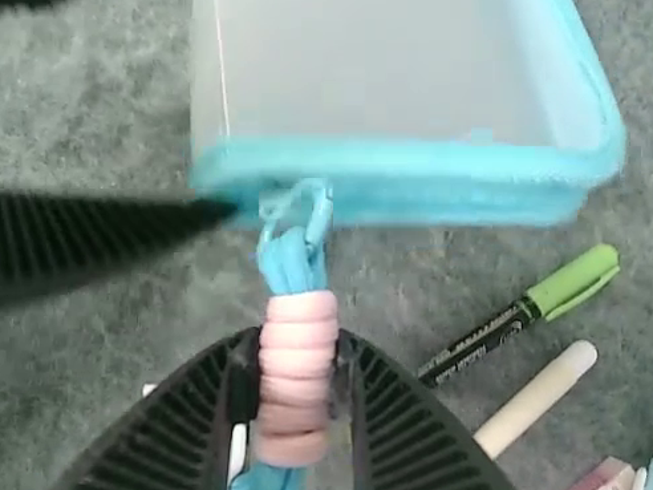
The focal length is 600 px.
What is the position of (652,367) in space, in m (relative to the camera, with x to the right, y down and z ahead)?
(0.138, 0.052, 0.252)

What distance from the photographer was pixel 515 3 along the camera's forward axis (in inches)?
10.17

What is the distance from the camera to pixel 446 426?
0.327ft

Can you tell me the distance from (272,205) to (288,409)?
62 mm

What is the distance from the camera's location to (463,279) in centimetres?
25.3

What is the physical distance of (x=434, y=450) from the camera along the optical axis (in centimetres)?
9.5

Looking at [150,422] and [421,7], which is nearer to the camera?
[150,422]

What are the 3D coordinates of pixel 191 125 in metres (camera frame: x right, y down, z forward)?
(-0.056, -0.049, 0.249)

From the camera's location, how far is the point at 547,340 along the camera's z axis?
0.827ft

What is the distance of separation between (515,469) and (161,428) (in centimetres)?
19.3

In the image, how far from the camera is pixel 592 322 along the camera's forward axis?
25.3 cm

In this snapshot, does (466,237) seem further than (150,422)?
Yes

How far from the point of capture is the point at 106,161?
0.253 metres

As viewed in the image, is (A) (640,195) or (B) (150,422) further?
(A) (640,195)

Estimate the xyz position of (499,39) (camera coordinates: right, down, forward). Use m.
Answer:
(0.073, -0.087, 0.254)

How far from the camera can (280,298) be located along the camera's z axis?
0.132m

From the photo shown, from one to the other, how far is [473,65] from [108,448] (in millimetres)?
211

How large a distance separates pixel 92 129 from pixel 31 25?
51 mm

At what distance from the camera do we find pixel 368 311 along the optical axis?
0.251m

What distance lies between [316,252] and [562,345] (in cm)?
15.9
